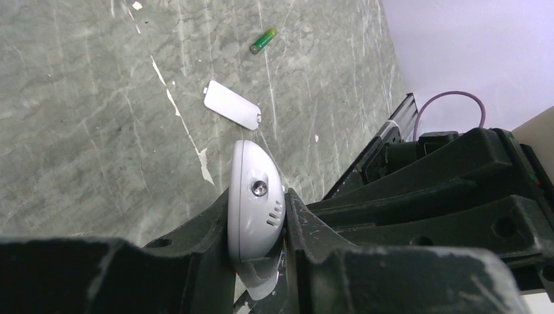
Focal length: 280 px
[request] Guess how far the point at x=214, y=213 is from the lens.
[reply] It's roughly 10.4 centimeters from the lens.
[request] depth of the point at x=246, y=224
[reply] It's about 9.0 centimeters away.
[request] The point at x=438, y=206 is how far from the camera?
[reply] It's 13.7 centimeters away.
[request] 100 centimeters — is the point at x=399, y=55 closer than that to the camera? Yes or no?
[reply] Yes
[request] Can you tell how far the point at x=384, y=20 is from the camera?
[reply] It's about 62.4 centimeters away.
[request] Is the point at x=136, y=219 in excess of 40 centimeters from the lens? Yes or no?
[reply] No
